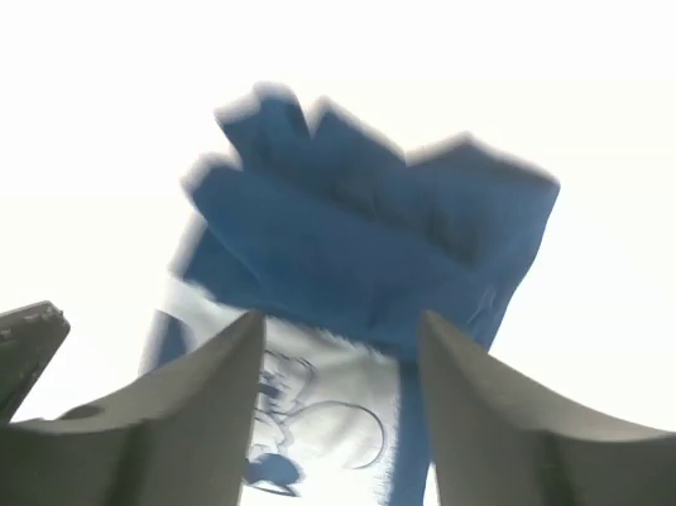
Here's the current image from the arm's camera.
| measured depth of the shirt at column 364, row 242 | 9.9 inches |
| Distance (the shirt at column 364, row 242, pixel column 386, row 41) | 5.3 inches |
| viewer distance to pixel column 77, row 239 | 12.0 inches |
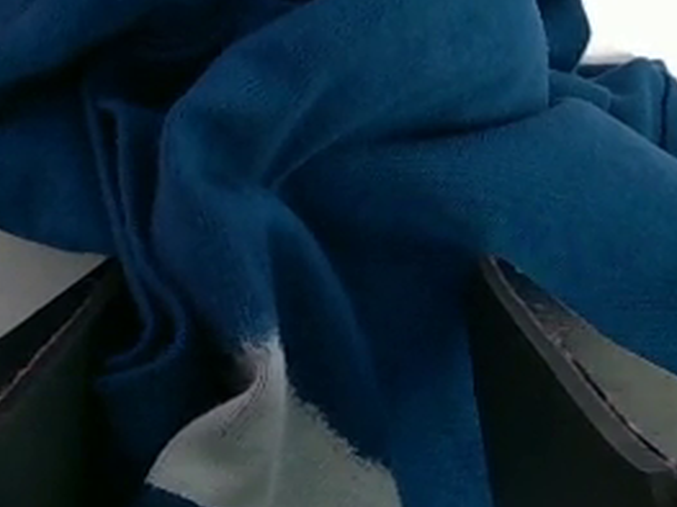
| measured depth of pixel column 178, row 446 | 4.6 inches |
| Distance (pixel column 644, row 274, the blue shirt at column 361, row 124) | 2.0 inches |
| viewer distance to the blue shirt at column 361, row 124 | 5.1 inches |
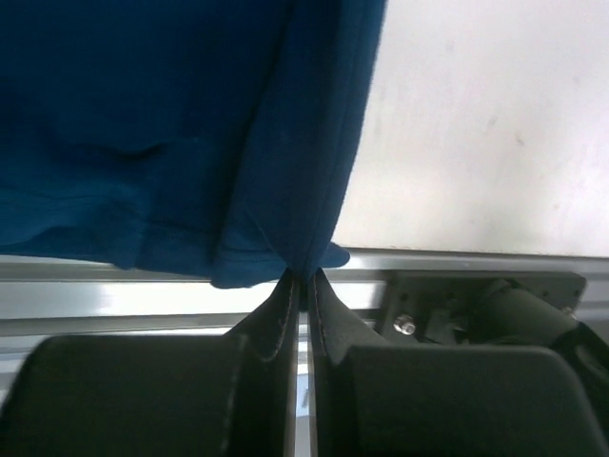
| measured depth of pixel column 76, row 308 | 7.1 inches |
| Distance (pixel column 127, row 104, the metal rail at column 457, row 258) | 8.9 inches |
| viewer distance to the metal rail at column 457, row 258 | 10.4 inches |
